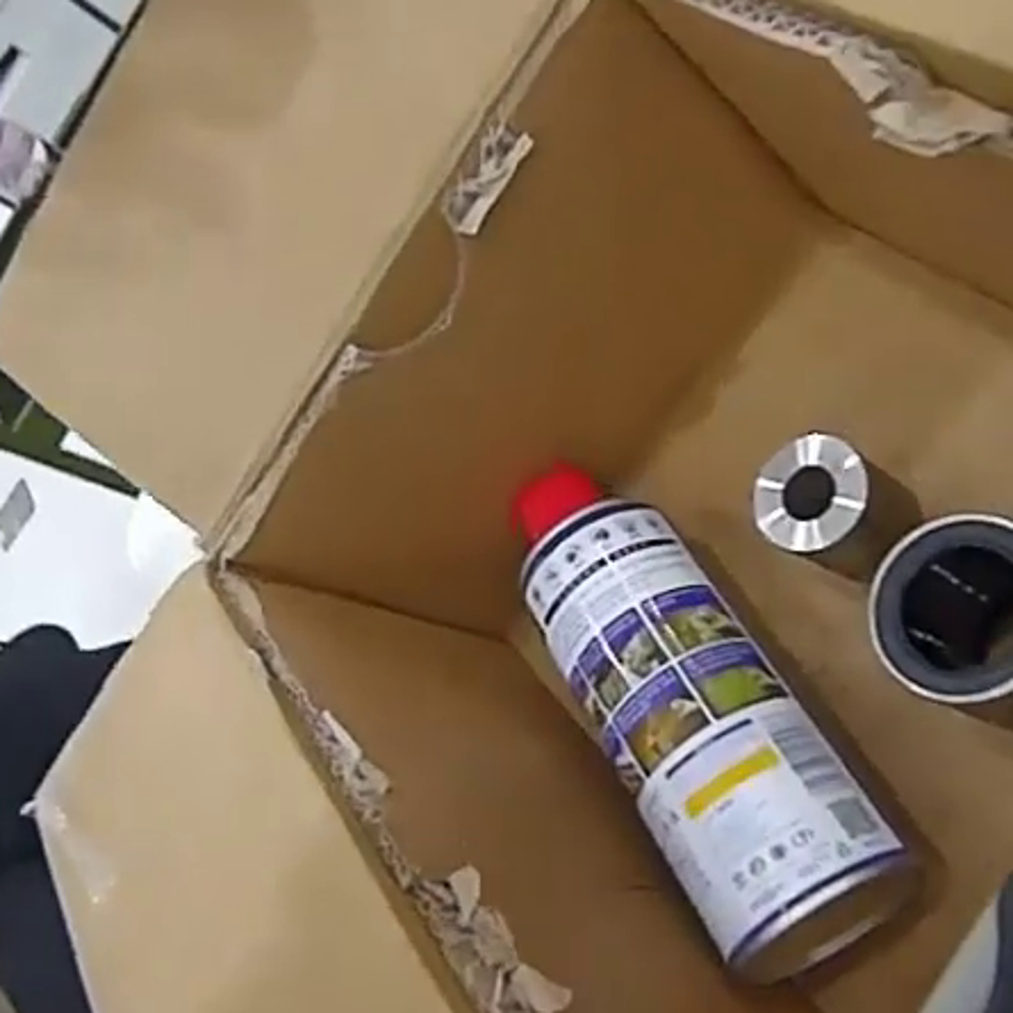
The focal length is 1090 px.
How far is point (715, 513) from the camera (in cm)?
42.3
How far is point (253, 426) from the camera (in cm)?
35.9
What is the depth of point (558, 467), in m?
0.425
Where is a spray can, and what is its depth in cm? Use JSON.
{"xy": [781, 852], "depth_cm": 30.6}
